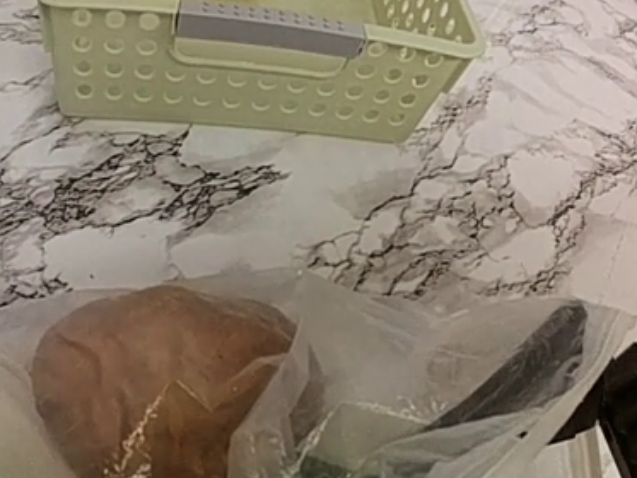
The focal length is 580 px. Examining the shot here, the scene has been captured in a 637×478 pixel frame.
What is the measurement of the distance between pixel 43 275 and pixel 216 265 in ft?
0.26

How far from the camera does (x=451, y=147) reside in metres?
0.34

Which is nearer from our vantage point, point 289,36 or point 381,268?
point 289,36

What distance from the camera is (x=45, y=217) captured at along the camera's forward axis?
246 mm

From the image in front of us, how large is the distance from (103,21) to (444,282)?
0.20 m

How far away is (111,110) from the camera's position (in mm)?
275

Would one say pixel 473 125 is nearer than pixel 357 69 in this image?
No

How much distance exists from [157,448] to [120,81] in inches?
6.63

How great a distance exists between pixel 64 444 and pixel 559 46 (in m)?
0.47

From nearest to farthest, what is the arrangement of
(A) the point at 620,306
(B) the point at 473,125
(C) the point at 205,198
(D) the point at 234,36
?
(D) the point at 234,36, (C) the point at 205,198, (A) the point at 620,306, (B) the point at 473,125

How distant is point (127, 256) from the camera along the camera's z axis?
0.809ft

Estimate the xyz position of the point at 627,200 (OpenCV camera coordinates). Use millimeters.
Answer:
(219, -32, 371)

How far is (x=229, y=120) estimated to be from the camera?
0.29 meters

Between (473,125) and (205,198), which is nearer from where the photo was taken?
(205,198)

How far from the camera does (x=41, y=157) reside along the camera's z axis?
262 mm

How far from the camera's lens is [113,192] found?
26.2 centimetres

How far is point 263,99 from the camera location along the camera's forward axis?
0.924ft

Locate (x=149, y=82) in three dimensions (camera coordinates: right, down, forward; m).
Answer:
(-0.080, -0.075, 0.261)

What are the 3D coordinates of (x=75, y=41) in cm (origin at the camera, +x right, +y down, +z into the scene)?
(-10.7, -8.8, 23.0)

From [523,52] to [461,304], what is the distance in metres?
0.26

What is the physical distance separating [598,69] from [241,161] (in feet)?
1.16

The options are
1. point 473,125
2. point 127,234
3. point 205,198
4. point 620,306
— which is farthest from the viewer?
point 473,125

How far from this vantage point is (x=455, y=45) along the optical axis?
25.3 centimetres
